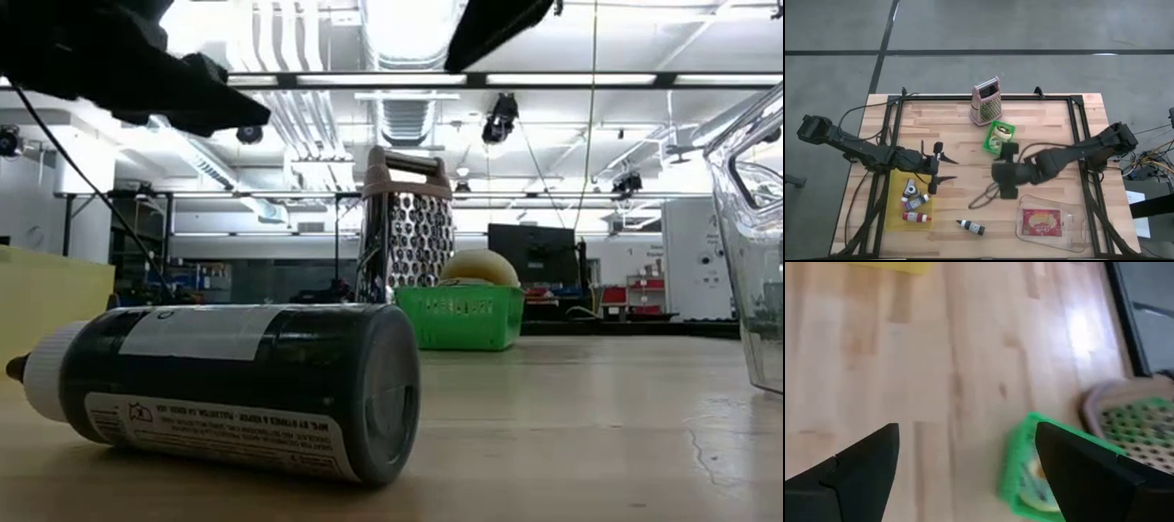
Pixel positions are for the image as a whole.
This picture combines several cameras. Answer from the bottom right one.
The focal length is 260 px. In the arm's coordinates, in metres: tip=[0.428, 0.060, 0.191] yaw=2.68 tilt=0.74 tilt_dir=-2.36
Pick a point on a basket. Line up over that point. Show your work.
Basket: pixel (1034, 470)
Spot straight below the gripper: (911, 464)
Offset right in the image: about 0.139 m
Offset up in the image: about -0.006 m
Image right, in the arm's axes = (cos(yaw), sin(yaw)) = (cos(2.68), sin(2.68)) = (-0.895, 0.445)
Image up, in the arm's axes = (-sin(yaw), cos(yaw)) = (-0.445, -0.895)
Move = offset right * image right + offset up * image up = 0.139 * (-0.895, 0.445) + (-0.006) * (-0.445, -0.895) = (-0.122, 0.067) m
Target = tip + move = (0.428, 0.060) + (-0.122, 0.067) = (0.306, 0.127) m
Distance to move = sqrt((-0.122)^2 + 0.067^2) = 0.139 m
Lined up to begin with (within 0.02 m)? 0.139 >= 0.02, so no
